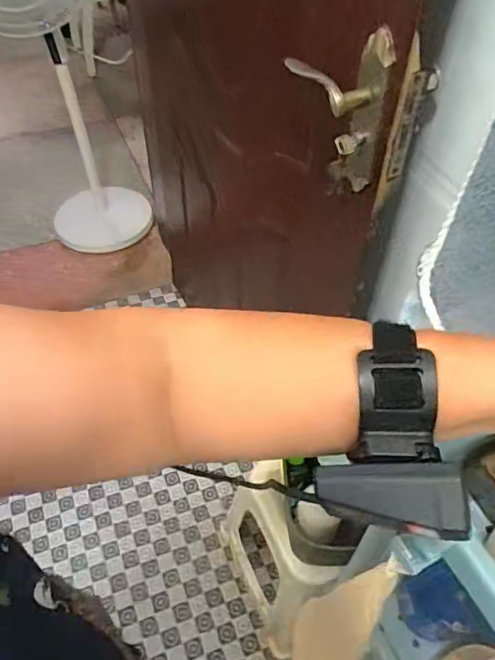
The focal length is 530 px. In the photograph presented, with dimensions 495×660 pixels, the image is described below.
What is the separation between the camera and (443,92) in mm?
647

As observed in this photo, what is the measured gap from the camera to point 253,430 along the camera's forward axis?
26.3cm

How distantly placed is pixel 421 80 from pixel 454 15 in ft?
0.323

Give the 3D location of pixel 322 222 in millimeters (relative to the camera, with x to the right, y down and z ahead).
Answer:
(102, -147, 731)

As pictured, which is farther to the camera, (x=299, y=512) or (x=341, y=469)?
(x=299, y=512)

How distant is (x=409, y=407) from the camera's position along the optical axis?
0.249 metres

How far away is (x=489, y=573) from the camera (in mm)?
327

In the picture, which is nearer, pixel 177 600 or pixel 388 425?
pixel 388 425

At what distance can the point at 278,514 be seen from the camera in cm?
94.4

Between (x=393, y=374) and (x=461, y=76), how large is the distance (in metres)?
0.524

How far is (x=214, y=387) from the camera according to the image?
0.845ft

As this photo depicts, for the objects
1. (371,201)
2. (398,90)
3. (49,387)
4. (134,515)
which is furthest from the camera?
(371,201)

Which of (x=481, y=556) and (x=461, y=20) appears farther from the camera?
(x=461, y=20)

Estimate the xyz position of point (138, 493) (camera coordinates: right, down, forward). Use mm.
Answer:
(-96, 143, 466)

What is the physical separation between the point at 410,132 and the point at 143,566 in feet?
1.710

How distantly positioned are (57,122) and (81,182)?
0.553 m

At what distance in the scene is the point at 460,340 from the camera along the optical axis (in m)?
0.263

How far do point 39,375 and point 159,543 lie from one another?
10.75 inches

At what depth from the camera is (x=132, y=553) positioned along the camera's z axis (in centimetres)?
43.6

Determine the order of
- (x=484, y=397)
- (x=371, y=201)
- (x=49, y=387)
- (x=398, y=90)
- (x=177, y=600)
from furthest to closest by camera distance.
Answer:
1. (x=371, y=201)
2. (x=398, y=90)
3. (x=177, y=600)
4. (x=484, y=397)
5. (x=49, y=387)

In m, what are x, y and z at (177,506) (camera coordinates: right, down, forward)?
(-0.061, 0.152, 0.461)

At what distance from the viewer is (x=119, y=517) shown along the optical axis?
453 millimetres

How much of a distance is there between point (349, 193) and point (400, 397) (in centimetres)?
48.0
